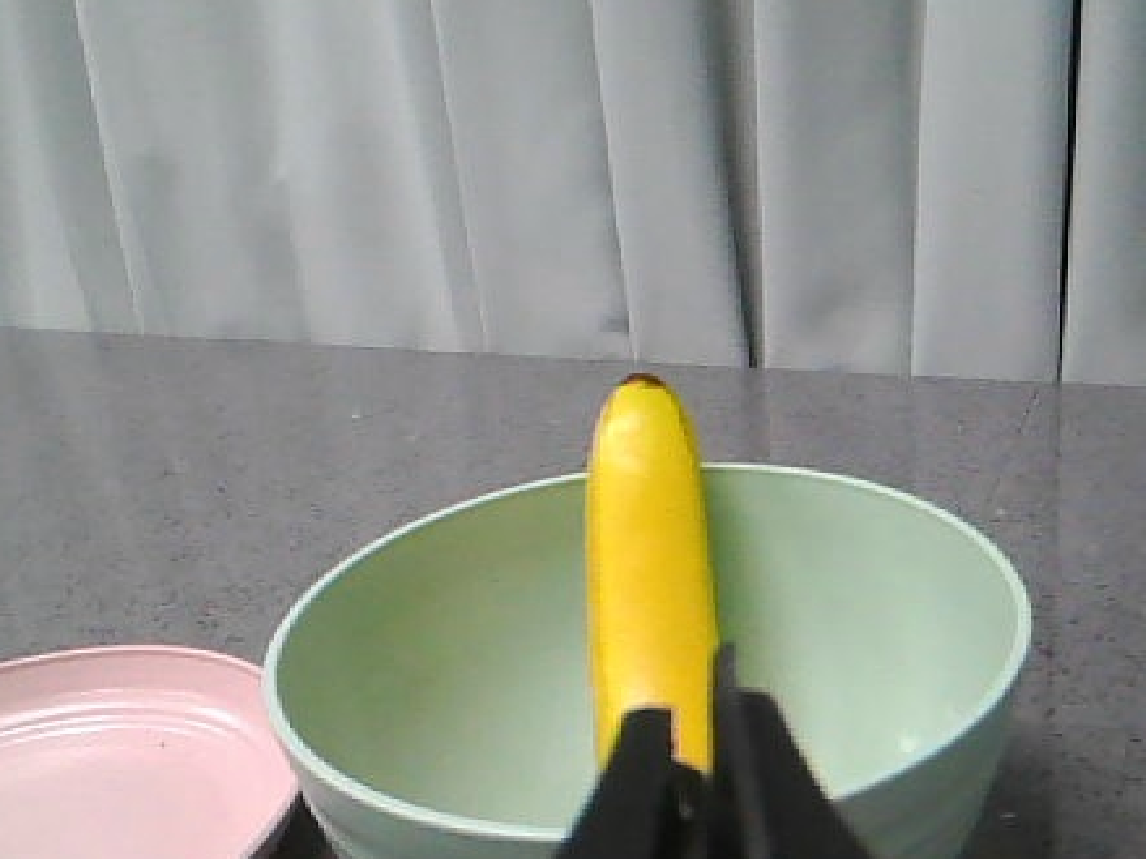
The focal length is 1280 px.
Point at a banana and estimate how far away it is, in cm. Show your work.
Pixel: (648, 570)
Endpoints: (589, 577), (714, 572)
Apparent size = sqrt((714 - 589)^2 + (577 - 572)^2) = 125 px
True size: about 3.9 cm
Distance = focal length * true size / apparent size = 1280 * 3.9 / 125 = 39.9 cm
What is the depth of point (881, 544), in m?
0.408
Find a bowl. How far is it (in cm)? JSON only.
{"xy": [426, 687], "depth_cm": 40.1}
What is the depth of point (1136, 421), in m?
0.719
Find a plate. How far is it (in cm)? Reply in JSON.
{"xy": [35, 818], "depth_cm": 43.3}
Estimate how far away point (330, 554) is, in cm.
63.0
